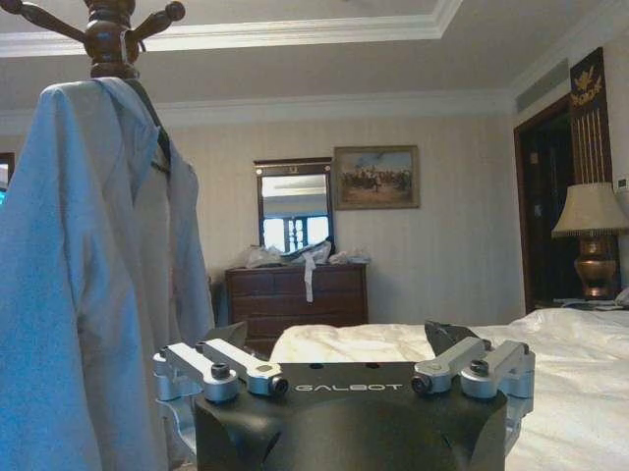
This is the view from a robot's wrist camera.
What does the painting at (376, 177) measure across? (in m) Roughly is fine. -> Around 0.82 m across.
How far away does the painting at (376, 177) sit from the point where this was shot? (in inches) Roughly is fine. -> It's 148 in away.
